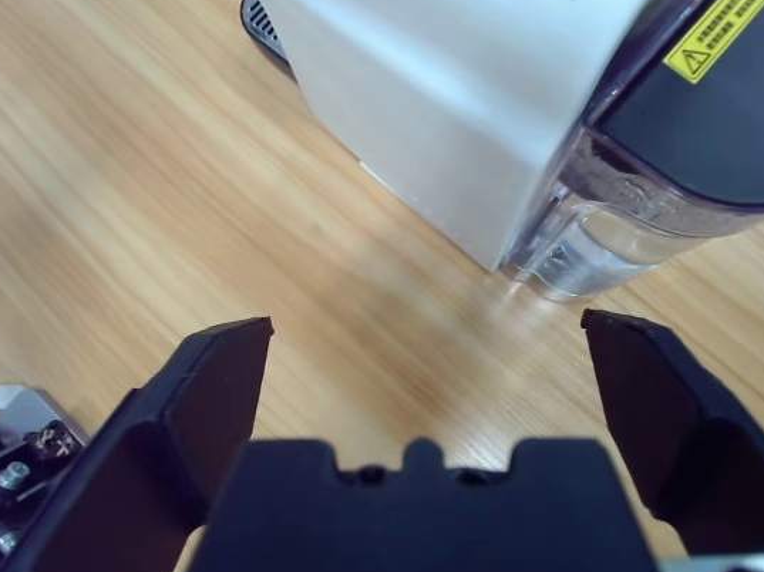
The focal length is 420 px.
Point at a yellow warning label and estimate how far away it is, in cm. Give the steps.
Location: (720, 32)
Edges: (703, 15), (733, 41)
Span in the image = √((733 − 703)² + (41 − 15)²) = 40 px
Real span ≈ 1.2 cm
Distance from the camera = focal length × real span / span in the image = 420 × 1.2 / 40 = 12.6 cm
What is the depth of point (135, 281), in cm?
30.1
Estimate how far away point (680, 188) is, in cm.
12.4
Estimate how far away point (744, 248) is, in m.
0.289
